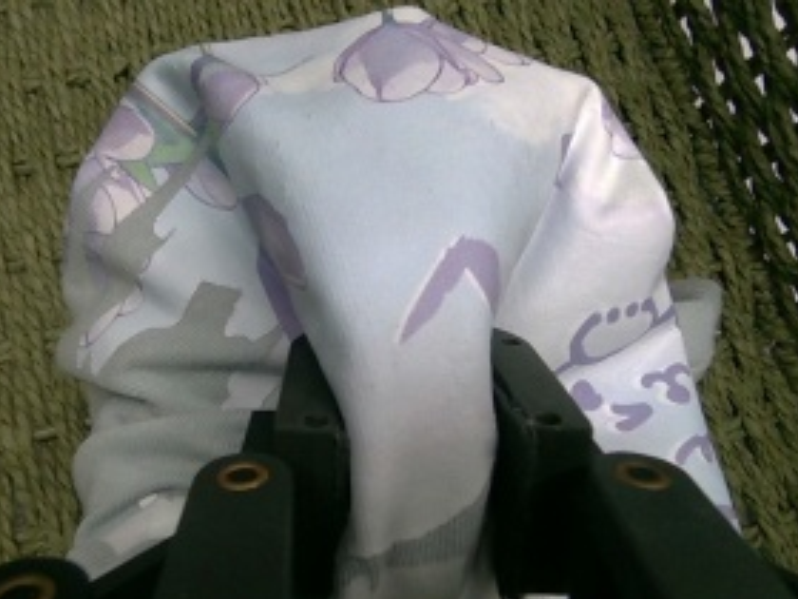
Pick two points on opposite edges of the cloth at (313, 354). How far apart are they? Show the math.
Actual size ≈ 11.2 cm
Opposite edges: (67, 369), (679, 333)
Size in the image = √((679 - 67)² + (369 - 333)²) = 613 px
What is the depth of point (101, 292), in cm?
12.0
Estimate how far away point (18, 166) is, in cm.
17.7
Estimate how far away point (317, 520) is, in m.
0.08
